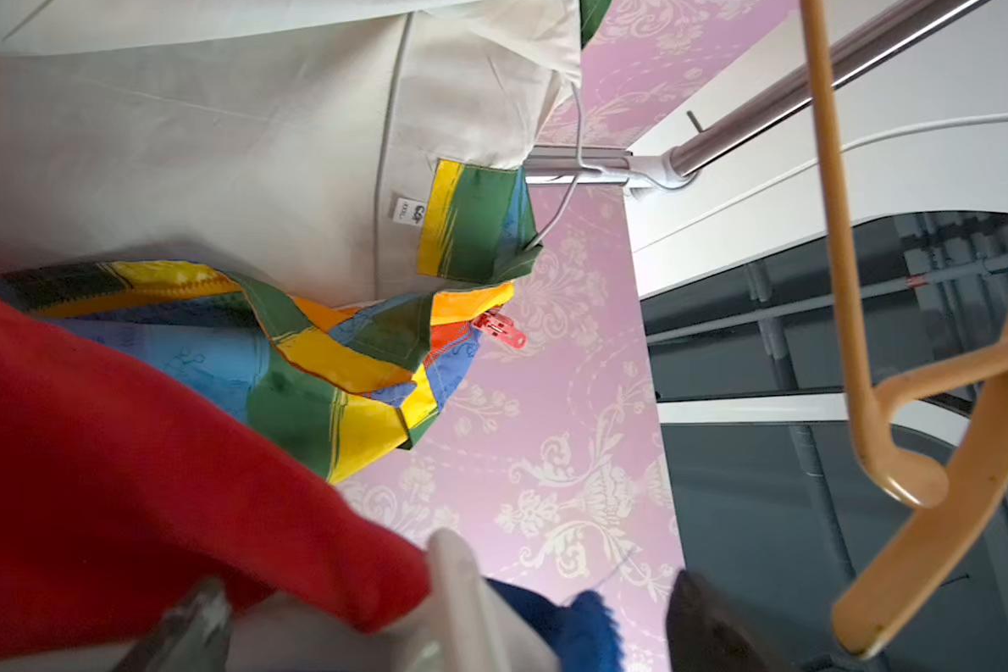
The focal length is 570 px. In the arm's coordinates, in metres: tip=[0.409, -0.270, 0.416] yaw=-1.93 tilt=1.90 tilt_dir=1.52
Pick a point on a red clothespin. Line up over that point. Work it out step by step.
Red clothespin: pixel (494, 322)
Spot straight below the gripper: (452, 599)
Error right in the picture ~ -0.284 m (measured parallel to the ground, though from here the point appears right of the landing spot)
Error up in the picture ~ 0.036 m
Picture right, in the arm's axes = (cos(yaw), sin(yaw)) = (cos(-1.93), sin(-1.93)) = (-0.352, -0.936)
Picture up, in the arm's axes = (-sin(yaw), cos(yaw)) = (0.936, -0.352)
Move = error right * picture right + error up * picture up = -0.284 * (-0.352, -0.936) + 0.036 * (0.936, -0.352) = (0.134, 0.253) m
Target = tip + move = (0.409, -0.270) + (0.134, 0.253) = (0.543, -0.017) m
Length of the move = sqrt(0.134**2 + 0.253**2) = 0.286 m
Lined up already (within 0.02 m)? 0.286 >= 0.02, so no
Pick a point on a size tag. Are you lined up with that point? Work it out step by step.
Size tag: pixel (409, 209)
Spot straight below the gripper: (452, 599)
Error right in the picture ~ -0.269 m
Error up in the picture ~ -0.043 m (measured parallel to the ground, though from here the point appears above the landing spot)
Picture right, in the arm's axes = (cos(yaw), sin(yaw)) = (cos(-1.93), sin(-1.93)) = (-0.352, -0.936)
Picture up, in the arm's axes = (-sin(yaw), cos(yaw)) = (0.936, -0.352)
Move = error right * picture right + error up * picture up = -0.269 * (-0.352, -0.936) + (-0.043) * (0.936, -0.352) = (0.054, 0.267) m
Target = tip + move = (0.409, -0.270) + (0.054, 0.267) = (0.463, -0.003) m
Length of the move = sqrt(0.054**2 + 0.267**2) = 0.272 m
Lined up (within 0.02 m)? 0.272 >= 0.02, so no
